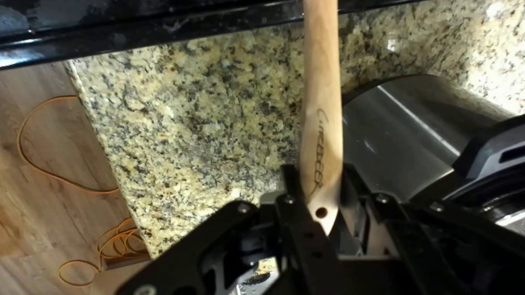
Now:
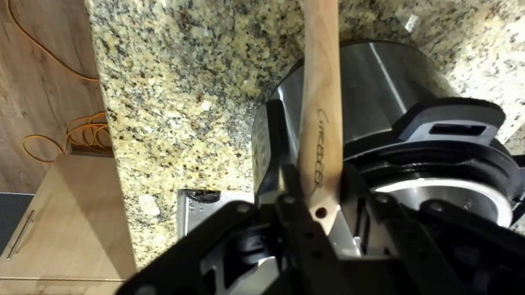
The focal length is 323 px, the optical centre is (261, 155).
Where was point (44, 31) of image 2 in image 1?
[57, 162]
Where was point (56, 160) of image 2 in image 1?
[94, 280]
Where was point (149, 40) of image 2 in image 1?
[165, 151]
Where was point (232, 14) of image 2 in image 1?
[238, 102]
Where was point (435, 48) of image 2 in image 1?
[442, 65]
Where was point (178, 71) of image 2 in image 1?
[200, 170]
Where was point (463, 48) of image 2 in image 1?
[470, 56]
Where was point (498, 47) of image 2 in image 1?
[504, 43]
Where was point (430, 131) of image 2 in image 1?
[500, 161]
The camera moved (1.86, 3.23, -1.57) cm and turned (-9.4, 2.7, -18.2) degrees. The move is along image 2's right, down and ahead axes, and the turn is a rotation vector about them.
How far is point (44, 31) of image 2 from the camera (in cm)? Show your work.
Same point in image 1: (57, 162)
Lens distortion: small
Without the rotation = (57, 162) rotated by (9.4, -2.7, 18.2) degrees = (47, 38)
Shift in y = 38 - 31 = 7 px, too small to triangulate
Depth by eye ~ 119.5 cm
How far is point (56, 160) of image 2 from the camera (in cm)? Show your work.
Same point in image 1: (94, 280)
Lens distortion: small
Without the rotation = (94, 280) rotated by (9.4, -2.7, 18.2) degrees = (58, 167)
Shift in y = 167 - 160 = 7 px, too small to triangulate
Depth by eye ~ 149.8 cm
